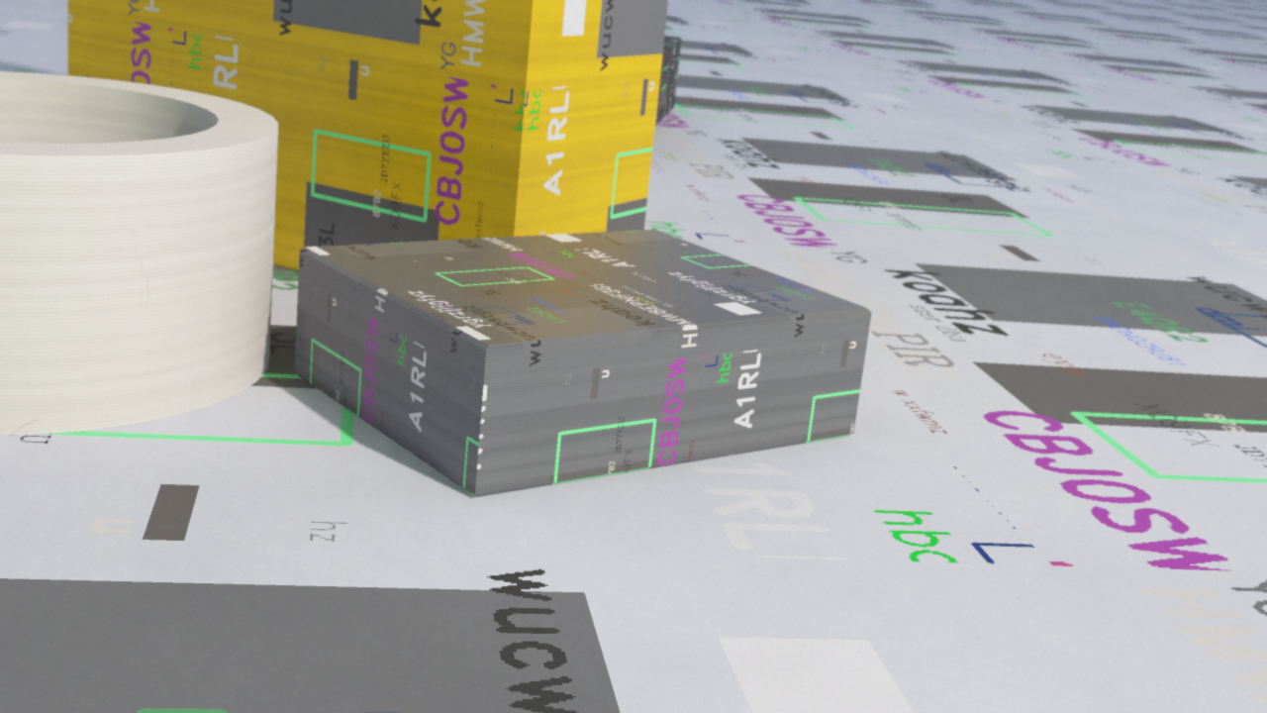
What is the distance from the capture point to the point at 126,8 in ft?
1.33

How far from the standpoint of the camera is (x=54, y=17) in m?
0.89

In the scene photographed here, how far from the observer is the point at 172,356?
28.1cm

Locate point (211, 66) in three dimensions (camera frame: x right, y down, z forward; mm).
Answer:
(-105, -72, 394)

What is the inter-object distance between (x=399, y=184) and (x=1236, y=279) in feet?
0.93

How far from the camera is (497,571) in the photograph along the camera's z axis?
234 mm

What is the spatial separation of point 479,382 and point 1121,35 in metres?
1.75

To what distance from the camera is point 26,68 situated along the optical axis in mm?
684

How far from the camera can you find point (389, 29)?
36.5 cm

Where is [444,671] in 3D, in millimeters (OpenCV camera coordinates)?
(-24, 41, 203)

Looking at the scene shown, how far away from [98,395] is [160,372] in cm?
1.2

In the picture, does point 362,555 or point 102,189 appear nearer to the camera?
point 362,555

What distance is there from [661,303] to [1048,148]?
21.00 inches

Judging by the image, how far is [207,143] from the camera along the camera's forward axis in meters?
0.28

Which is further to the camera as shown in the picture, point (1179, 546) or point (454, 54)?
point (454, 54)

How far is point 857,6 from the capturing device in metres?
1.87

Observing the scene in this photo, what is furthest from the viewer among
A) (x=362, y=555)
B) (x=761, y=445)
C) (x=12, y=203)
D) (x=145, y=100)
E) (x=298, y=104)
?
(x=298, y=104)
